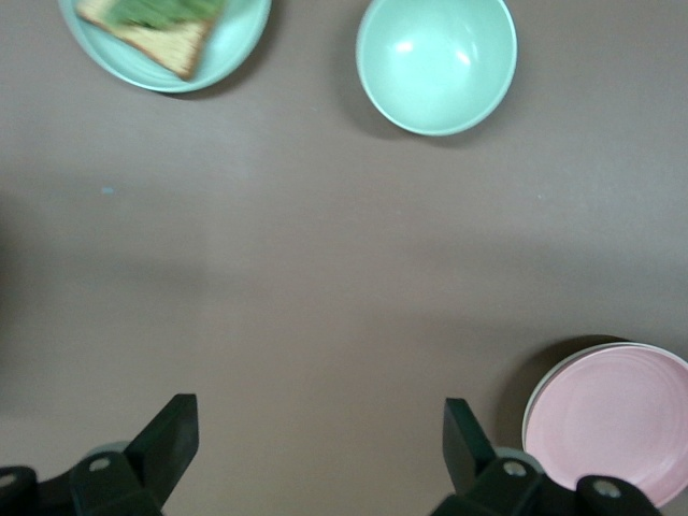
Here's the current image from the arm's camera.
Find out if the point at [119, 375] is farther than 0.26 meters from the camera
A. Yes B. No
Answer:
A. Yes
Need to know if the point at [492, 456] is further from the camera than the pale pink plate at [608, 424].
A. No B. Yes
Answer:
A. No
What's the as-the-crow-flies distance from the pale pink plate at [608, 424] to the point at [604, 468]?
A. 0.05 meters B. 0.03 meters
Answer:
A. 0.05 meters
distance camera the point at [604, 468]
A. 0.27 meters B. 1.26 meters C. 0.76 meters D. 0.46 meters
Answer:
D. 0.46 meters
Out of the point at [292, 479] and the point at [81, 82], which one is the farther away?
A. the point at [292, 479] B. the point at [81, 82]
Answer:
A. the point at [292, 479]
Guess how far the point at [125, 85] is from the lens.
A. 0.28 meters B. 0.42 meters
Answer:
B. 0.42 meters
